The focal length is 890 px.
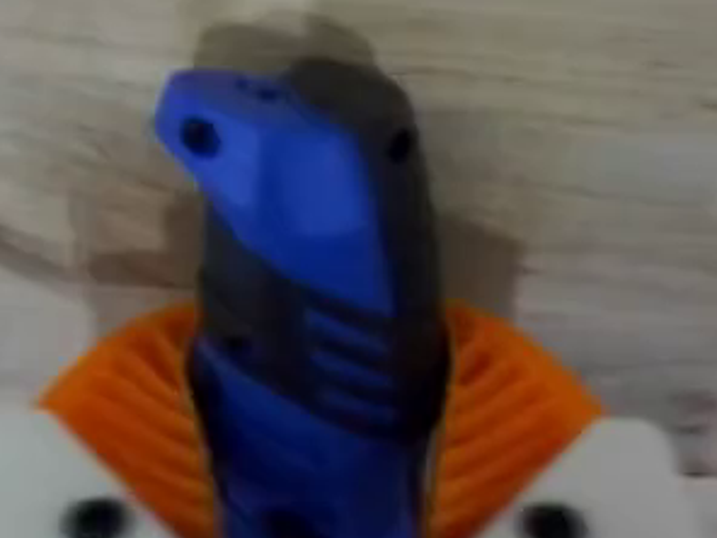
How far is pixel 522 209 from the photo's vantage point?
0.626ft

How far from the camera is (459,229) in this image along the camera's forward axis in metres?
0.192

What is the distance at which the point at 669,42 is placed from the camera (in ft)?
0.575

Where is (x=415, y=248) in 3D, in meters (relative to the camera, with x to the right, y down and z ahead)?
(0.011, -0.004, 0.171)

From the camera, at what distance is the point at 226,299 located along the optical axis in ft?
0.565

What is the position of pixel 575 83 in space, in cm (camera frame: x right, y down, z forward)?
(4.2, -3.6, 17.8)

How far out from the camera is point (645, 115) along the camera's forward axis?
0.182 m

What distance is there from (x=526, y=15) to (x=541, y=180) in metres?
0.035

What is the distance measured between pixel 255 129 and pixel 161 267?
0.152 ft

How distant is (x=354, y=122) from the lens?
16.4 centimetres

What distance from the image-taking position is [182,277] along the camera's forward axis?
19.3 centimetres

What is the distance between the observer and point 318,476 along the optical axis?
0.181 metres

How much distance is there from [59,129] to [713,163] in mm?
134

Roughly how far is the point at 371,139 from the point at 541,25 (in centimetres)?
4.0

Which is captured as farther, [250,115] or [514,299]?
[514,299]

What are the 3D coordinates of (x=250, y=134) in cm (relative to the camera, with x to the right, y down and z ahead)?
(-2.0, -2.5, 16.2)

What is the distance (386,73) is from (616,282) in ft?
0.235

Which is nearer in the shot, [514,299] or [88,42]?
[88,42]

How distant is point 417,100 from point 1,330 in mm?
106

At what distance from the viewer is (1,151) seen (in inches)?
6.93

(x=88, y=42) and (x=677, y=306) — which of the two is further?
(x=677, y=306)
